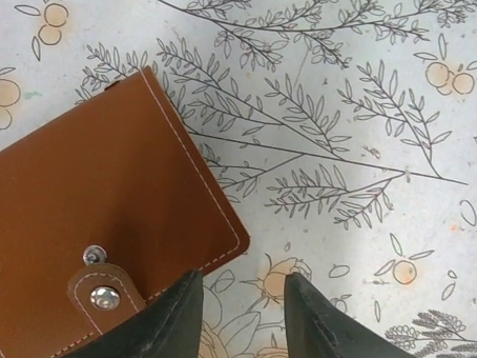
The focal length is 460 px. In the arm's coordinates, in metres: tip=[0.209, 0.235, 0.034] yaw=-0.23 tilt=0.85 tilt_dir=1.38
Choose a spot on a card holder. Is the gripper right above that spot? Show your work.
Card holder: at (102, 182)
Going straight down, the gripper lands at: (246, 271)
Offset right in the image ≈ -0.048 m
Offset up in the image ≈ 0.034 m
Image right, in the arm's axes = (cos(yaw), sin(yaw)) = (cos(-0.23), sin(-0.23)) = (0.974, -0.228)
Image up, in the arm's axes = (-sin(yaw), cos(yaw)) = (0.228, 0.974)
Move = offset right × image right + offset up × image up = -0.048 × (0.974, -0.228) + 0.034 × (0.228, 0.974) = (-0.039, 0.044) m
Target = tip + move = (0.209, 0.235) + (-0.039, 0.044) = (0.170, 0.279) m
Length of the move = √((-0.039)² + 0.044²) = 0.059 m
Lined up (within 0.02 m)? 0.059 ≥ 0.02, so no
